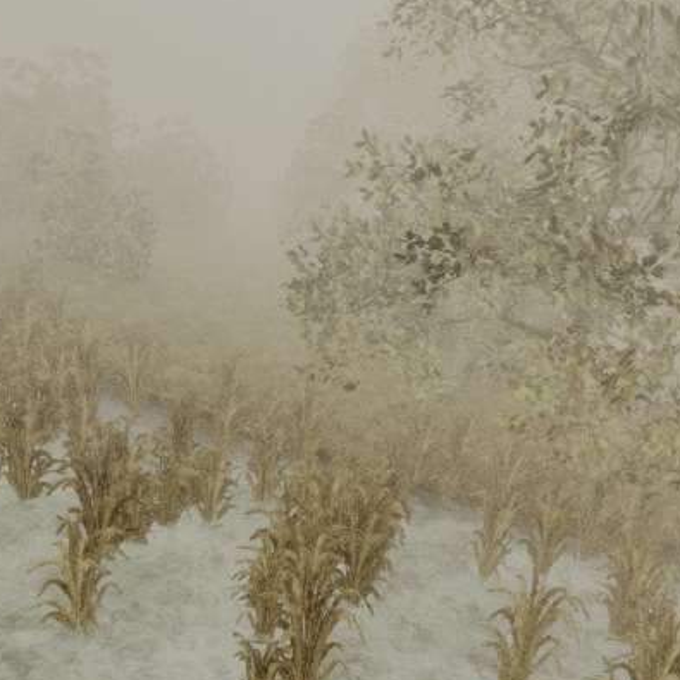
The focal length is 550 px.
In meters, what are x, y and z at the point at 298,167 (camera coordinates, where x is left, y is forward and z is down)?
(1.70, 25.42, -7.75)

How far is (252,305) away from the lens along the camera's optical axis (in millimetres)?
18469

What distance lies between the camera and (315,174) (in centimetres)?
2420

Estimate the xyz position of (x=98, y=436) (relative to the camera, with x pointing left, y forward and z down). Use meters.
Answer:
(3.24, 8.09, 1.33)

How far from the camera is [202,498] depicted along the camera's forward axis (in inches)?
314

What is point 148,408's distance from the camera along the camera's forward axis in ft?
37.3

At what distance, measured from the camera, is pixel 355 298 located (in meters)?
8.77

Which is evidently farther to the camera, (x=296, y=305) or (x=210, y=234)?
(x=210, y=234)

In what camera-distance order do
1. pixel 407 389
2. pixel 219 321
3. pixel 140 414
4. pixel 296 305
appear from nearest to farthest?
pixel 296 305 → pixel 140 414 → pixel 407 389 → pixel 219 321

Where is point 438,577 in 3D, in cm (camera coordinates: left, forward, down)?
(-142, 766, 338)

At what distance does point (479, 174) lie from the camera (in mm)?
5825

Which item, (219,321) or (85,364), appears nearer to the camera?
(85,364)

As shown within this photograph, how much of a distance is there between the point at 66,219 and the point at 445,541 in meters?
15.0

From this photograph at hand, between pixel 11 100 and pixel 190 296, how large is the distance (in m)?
12.1

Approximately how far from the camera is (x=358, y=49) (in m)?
24.2

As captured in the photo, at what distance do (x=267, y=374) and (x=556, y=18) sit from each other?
8985 millimetres

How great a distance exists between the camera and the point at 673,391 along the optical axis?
21.9ft

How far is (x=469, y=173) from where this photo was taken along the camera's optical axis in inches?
252

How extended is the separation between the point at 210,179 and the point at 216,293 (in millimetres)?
14430

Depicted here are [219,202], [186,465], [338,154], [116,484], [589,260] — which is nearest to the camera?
[589,260]

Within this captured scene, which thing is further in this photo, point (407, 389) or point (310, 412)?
point (407, 389)

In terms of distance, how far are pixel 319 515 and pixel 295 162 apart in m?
22.0

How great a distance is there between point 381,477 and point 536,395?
236 cm
